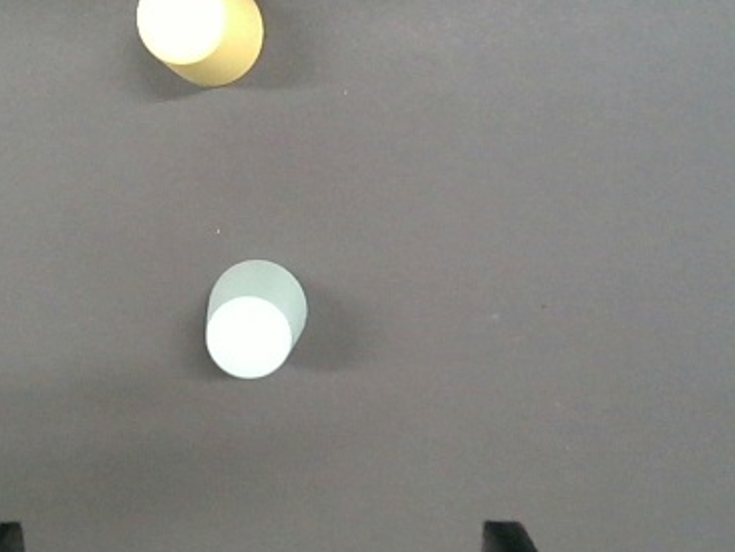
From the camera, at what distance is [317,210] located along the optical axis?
1.916 ft

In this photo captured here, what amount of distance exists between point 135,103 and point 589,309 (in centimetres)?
37.4

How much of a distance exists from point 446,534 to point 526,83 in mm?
358

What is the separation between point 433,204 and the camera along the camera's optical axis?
1.931 ft

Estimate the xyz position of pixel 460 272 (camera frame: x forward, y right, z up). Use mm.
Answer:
(600, 69, 2)

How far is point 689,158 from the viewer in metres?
0.59

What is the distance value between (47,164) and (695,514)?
578 millimetres

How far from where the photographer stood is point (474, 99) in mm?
576

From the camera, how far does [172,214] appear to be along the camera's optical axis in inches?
22.72

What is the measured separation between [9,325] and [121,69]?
8.53 inches

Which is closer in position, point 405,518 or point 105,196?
point 105,196

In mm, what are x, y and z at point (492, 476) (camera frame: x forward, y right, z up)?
(632, 98, -159)

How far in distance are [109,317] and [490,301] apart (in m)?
0.29

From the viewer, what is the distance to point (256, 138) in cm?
57.1

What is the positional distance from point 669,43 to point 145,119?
382mm

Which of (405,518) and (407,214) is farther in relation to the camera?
(405,518)

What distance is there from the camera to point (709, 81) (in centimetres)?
58.5

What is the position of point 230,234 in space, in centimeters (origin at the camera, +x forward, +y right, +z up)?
(58.3, -10.4, 3.1)

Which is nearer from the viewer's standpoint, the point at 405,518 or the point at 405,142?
the point at 405,142

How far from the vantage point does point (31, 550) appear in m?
0.62

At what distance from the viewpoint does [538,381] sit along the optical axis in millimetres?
619
